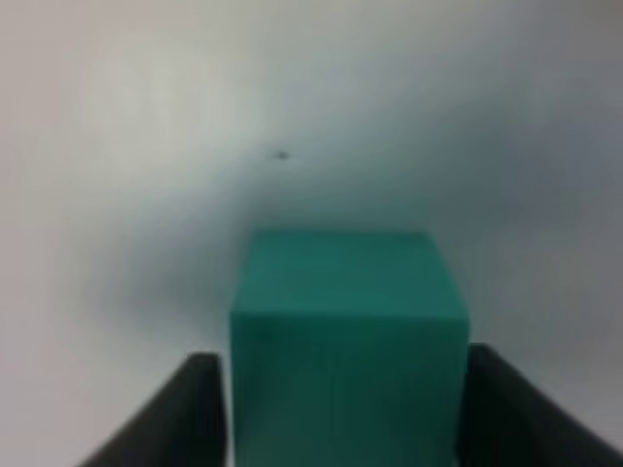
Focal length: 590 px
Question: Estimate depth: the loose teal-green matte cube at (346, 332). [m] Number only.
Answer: 0.103

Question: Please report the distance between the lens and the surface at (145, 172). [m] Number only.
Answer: 0.119

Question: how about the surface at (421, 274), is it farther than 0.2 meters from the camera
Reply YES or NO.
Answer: NO

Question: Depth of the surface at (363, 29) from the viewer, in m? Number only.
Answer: 0.112

